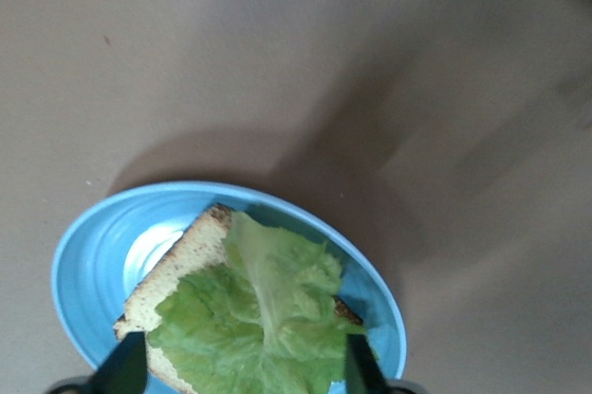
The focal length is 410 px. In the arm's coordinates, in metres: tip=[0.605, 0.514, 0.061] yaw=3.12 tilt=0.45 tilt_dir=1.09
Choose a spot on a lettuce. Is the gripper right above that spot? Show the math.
Lettuce: pixel (264, 326)
Going straight down, the gripper lands at: (263, 303)
Offset right in the image ≈ -0.001 m
Offset up in the image ≈ -0.017 m
Image right, in the arm's axes = (cos(yaw), sin(yaw)) = (cos(3.12), sin(3.12)) = (-1.000, 0.022)
Image up, in the arm's axes = (-sin(yaw), cos(yaw)) = (-0.022, -1.000)
Move = offset right × image right + offset up × image up = -0.001 × (-1.000, 0.022) + (-0.017) × (-0.022, -1.000) = (0.001, 0.017) m
Target = tip + move = (0.605, 0.514) + (0.001, 0.017) = (0.606, 0.531) m
Length of the move = √(0.001² + 0.017²) = 0.017 m
Lined up (within 0.02 m)? 0.017 < 0.02, so yes
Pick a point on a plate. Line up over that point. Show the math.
Plate: pixel (85, 263)
Going straight down, the gripper lands at: (263, 303)
Offset right in the image ≈ -0.109 m
Offset up in the image ≈ -0.010 m (measured parallel to the ground, though from here the point appears above the landing spot)
Image right, in the arm's axes = (cos(yaw), sin(yaw)) = (cos(3.12), sin(3.12)) = (-1.000, 0.022)
Image up, in the arm's axes = (-sin(yaw), cos(yaw)) = (-0.022, -1.000)
Move = offset right × image right + offset up × image up = -0.109 × (-1.000, 0.022) + (-0.010) × (-0.022, -1.000) = (0.109, 0.008) m
Target = tip + move = (0.605, 0.514) + (0.109, 0.008) = (0.714, 0.522) m
Length of the move = √(0.109² + 0.008²) = 0.109 m
Lined up already (within 0.02 m)? 0.109 ≥ 0.02, so no
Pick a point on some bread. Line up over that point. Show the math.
Bread: pixel (184, 267)
Going straight down, the gripper lands at: (263, 303)
Offset right in the image ≈ -0.048 m
Offset up in the image ≈ -0.004 m
Image right, in the arm's axes = (cos(yaw), sin(yaw)) = (cos(3.12), sin(3.12)) = (-1.000, 0.022)
Image up, in the arm's axes = (-sin(yaw), cos(yaw)) = (-0.022, -1.000)
Move = offset right × image right + offset up × image up = -0.048 × (-1.000, 0.022) + (-0.004) × (-0.022, -1.000) = (0.048, 0.003) m
Target = tip + move = (0.605, 0.514) + (0.048, 0.003) = (0.653, 0.517) m
Length of the move = √(0.048² + 0.003²) = 0.048 m
Lined up already (within 0.02 m)? 0.048 ≥ 0.02, so no
